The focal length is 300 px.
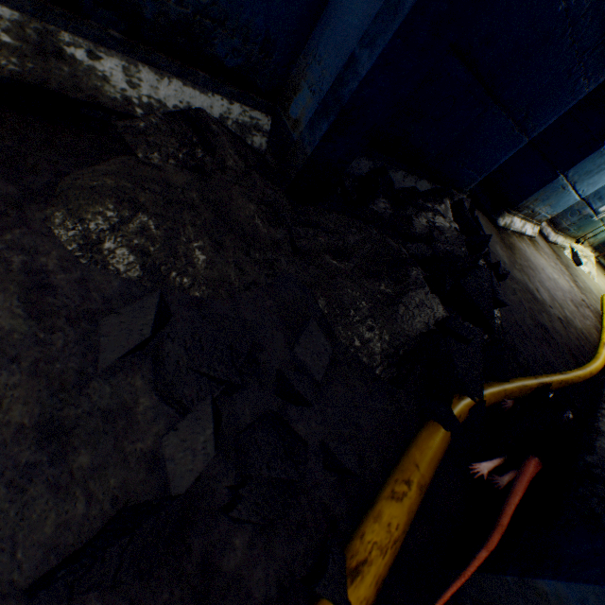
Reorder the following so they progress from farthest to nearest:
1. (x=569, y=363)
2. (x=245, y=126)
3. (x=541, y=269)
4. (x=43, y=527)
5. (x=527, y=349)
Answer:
1. (x=541, y=269)
2. (x=569, y=363)
3. (x=527, y=349)
4. (x=245, y=126)
5. (x=43, y=527)

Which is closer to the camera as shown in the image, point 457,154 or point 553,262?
point 457,154

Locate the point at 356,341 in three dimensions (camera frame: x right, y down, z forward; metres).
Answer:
(0.16, 0.12, 0.90)

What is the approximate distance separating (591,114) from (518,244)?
1191mm

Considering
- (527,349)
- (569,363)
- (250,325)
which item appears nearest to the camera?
(250,325)

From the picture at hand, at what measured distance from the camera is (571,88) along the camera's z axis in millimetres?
1625

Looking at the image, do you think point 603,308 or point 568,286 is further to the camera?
point 603,308

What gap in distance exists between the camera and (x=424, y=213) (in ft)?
5.05

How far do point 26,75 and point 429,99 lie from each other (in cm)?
137

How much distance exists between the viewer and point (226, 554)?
479 mm

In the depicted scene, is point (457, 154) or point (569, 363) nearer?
point (457, 154)

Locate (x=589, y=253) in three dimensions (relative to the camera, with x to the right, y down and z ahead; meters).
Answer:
(5.69, -0.97, 6.00)

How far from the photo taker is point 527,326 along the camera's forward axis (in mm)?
1964

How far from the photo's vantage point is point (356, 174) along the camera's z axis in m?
1.44

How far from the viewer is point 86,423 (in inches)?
18.3

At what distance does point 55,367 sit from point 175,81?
0.81m

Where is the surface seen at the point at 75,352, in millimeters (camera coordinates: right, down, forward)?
(-377, 82, 502)

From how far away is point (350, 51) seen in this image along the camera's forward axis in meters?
0.80

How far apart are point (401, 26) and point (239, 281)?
0.68 metres

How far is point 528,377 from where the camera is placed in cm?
142

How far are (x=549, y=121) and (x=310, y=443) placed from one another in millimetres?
2350

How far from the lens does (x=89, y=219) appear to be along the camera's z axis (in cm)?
59

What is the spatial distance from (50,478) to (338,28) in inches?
45.6
